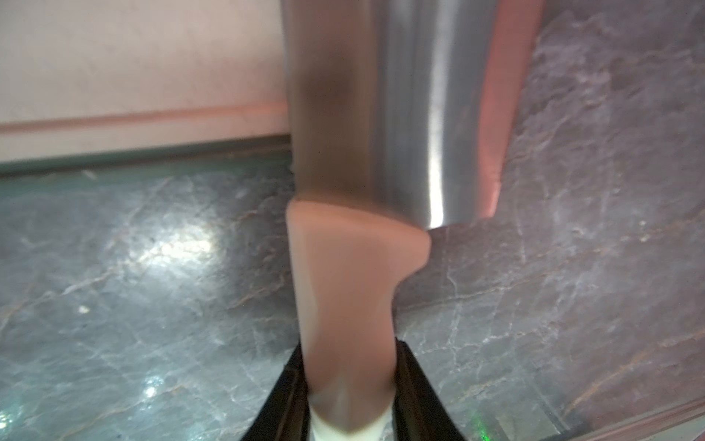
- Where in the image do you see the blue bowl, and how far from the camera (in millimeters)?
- No blue bowl in view, so I can't say.
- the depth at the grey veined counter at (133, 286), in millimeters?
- Its depth is about 70 mm.
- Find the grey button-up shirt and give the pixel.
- This image doesn't seem to have a grey button-up shirt in it.
